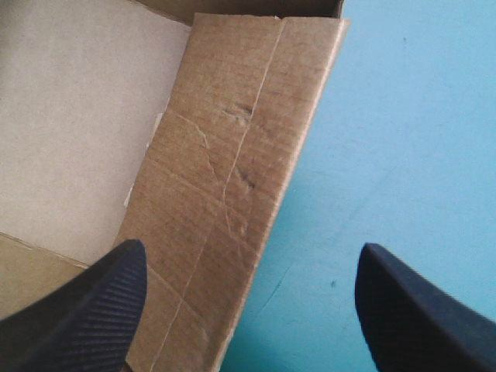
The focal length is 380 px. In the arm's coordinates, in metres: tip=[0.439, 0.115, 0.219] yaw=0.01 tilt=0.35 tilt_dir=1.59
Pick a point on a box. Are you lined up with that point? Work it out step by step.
Box: at (133, 166)
Going straight down, the gripper lands at: (250, 247)
Gap right in the picture ≈ -0.078 m
Gap up in the picture ≈ 0.030 m
Picture right, in the arm's axes = (cos(yaw), sin(yaw)) = (cos(0.01), sin(0.01)) = (1.000, 0.010)
Picture up, in the arm's axes = (-sin(yaw), cos(yaw)) = (-0.010, 1.000)
Move = gap right · picture right + gap up · picture up = -0.078 · (1.000, 0.010) + 0.030 · (-0.010, 1.000) = (-0.078, 0.029) m
Target = tip + move = (0.439, 0.115) + (-0.078, 0.029) = (0.361, 0.144) m
Distance to move = √((-0.078)² + 0.029²) = 0.083 m
Lined up (within 0.02 m)? 0.083 ≥ 0.02, so no
